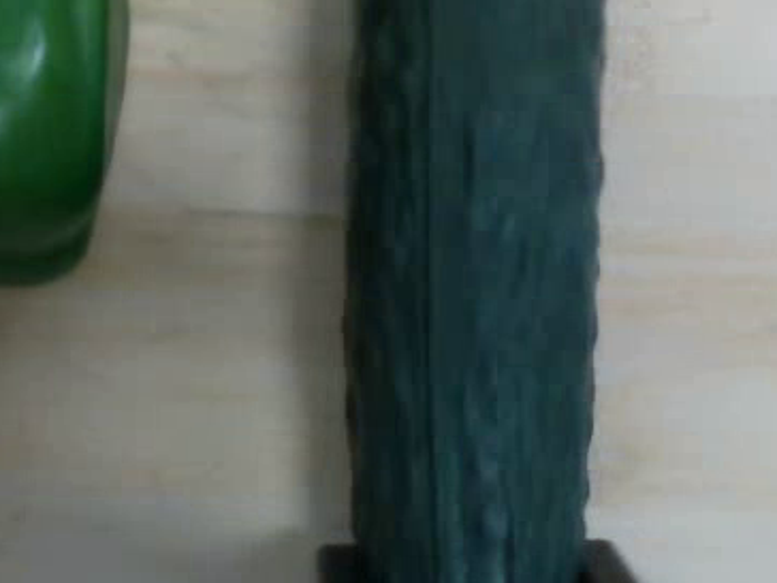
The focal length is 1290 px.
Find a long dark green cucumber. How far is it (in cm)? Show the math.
Pixel: (474, 203)
Edge pixels: (351, 379), (592, 385)
Size in the image = √((592 - 351)² + (385 - 379)²) = 241 px
Real size ≈ 3.3 cm
Distance from the camera = focal length × real size / size in the image = 1290 × 3.3 / 241 = 17.7 cm
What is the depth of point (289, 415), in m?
0.208
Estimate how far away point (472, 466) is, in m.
0.169
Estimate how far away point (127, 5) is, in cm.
20.9
